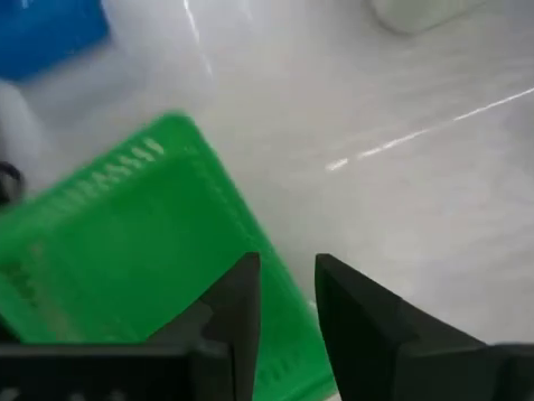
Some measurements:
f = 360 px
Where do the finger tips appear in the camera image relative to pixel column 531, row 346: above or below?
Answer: above
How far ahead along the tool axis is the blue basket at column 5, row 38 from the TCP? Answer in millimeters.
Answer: about 165 mm
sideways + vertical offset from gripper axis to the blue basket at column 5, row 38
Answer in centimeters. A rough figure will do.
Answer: 18 cm to the left, 8 cm up
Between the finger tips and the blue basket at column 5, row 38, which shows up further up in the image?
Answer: the blue basket at column 5, row 38
